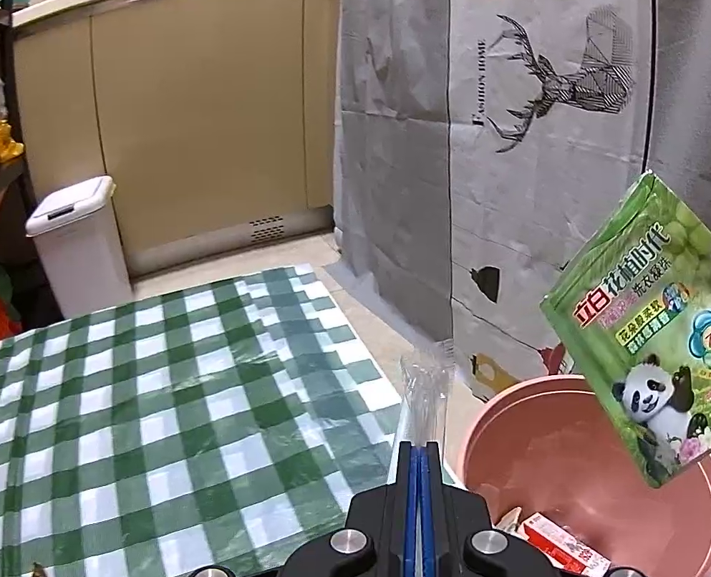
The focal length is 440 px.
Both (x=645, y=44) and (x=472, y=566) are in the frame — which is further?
(x=645, y=44)

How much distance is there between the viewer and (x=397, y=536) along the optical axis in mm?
77

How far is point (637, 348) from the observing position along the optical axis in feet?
0.581

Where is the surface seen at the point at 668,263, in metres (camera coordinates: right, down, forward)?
(0.141, -0.016, 0.165)

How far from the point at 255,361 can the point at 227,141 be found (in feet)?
2.948

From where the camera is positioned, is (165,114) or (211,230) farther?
(211,230)

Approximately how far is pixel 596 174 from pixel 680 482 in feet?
1.123

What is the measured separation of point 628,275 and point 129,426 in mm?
366

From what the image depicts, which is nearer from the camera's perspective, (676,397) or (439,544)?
(439,544)

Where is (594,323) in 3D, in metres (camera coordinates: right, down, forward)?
(0.119, 0.016, 0.197)

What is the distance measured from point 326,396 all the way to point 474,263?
0.410 m

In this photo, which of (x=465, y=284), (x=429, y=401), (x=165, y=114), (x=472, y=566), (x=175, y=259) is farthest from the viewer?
(x=175, y=259)

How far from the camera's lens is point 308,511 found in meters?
0.252

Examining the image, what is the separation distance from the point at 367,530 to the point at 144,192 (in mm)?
1185

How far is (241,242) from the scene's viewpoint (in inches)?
50.73

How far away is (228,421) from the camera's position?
322 millimetres

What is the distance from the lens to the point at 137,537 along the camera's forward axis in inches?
9.09

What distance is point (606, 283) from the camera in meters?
0.192

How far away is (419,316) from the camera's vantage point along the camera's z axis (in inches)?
34.77

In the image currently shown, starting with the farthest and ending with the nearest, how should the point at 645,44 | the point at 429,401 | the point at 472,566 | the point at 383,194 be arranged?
1. the point at 383,194
2. the point at 645,44
3. the point at 429,401
4. the point at 472,566

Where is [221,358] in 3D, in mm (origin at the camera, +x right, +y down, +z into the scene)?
(-124, 61, 388)

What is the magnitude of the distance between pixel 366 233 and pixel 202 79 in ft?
1.948

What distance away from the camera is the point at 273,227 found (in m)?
1.307
